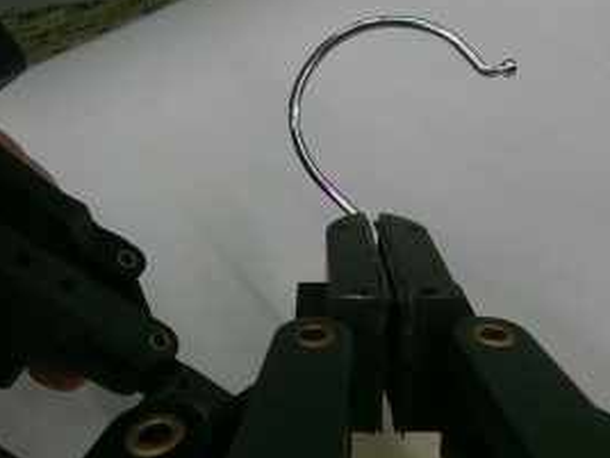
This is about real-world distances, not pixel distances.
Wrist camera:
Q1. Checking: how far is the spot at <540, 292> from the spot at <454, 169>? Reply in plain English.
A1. ~0.062 metres

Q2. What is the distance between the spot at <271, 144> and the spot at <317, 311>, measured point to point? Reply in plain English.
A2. Somewhere around 0.147 metres.

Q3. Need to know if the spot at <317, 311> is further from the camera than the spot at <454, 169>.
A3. No

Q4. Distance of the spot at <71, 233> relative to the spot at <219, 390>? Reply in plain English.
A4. 0.052 metres or so.

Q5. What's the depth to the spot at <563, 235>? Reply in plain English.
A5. That's 0.183 metres.

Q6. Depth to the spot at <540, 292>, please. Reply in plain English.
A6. Roughly 0.171 metres from the viewpoint.

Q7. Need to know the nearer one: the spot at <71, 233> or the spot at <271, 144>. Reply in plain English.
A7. Should be the spot at <71, 233>.

